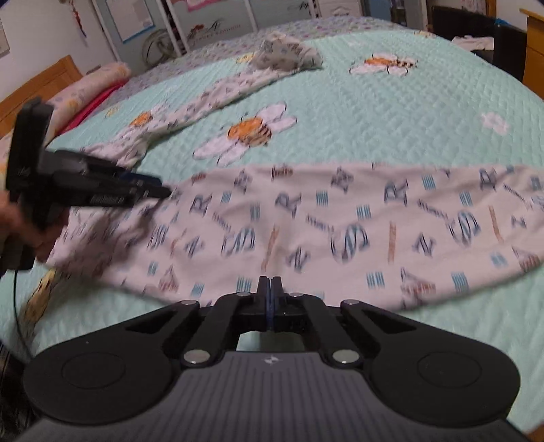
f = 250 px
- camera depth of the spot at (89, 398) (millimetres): 34
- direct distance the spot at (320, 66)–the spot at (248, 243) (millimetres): 442
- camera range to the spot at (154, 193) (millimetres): 254
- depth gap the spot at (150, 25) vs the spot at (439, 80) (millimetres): 1413
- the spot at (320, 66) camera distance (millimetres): 448
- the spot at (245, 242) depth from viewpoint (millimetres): 193
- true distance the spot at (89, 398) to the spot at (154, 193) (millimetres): 248
